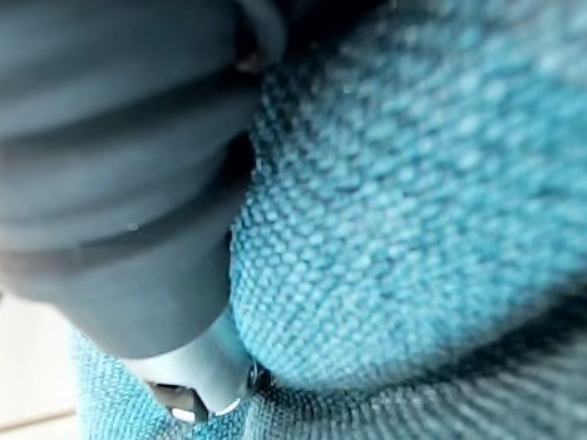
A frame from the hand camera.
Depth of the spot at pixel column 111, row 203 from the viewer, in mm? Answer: 53 mm
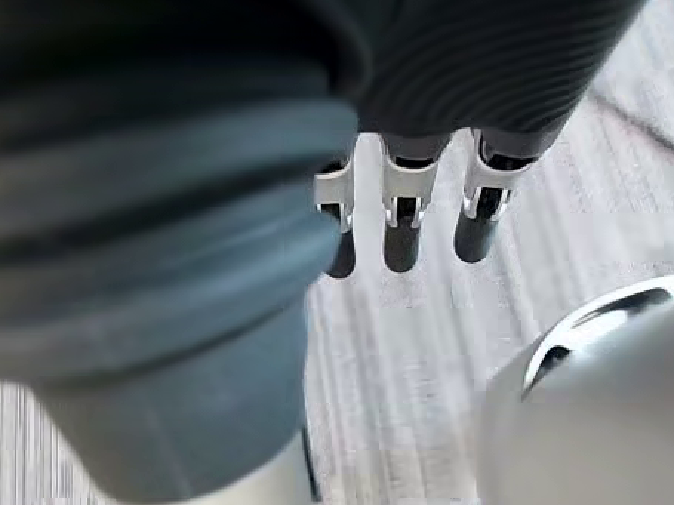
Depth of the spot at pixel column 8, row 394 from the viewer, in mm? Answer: 961 mm
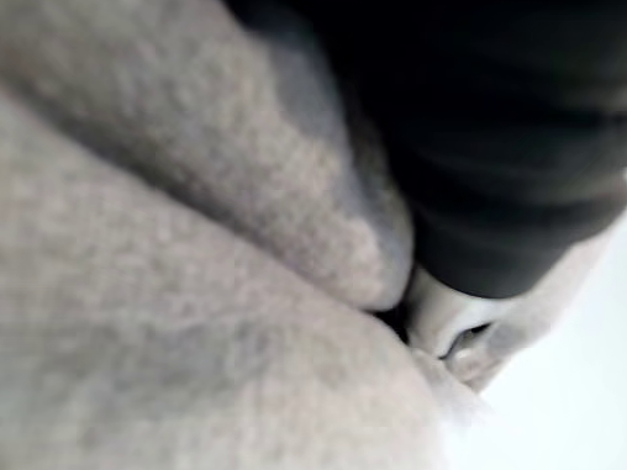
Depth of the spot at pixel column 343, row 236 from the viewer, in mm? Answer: 69 mm
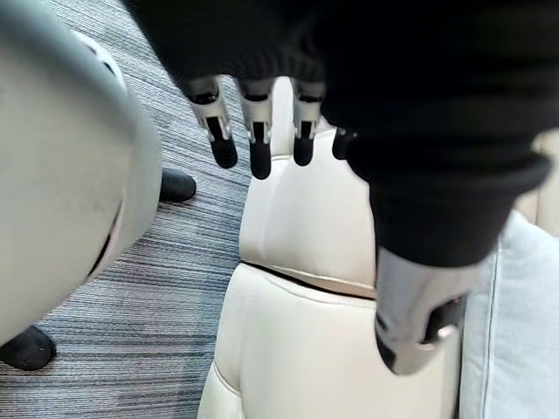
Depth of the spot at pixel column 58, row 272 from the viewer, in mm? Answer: 142 mm
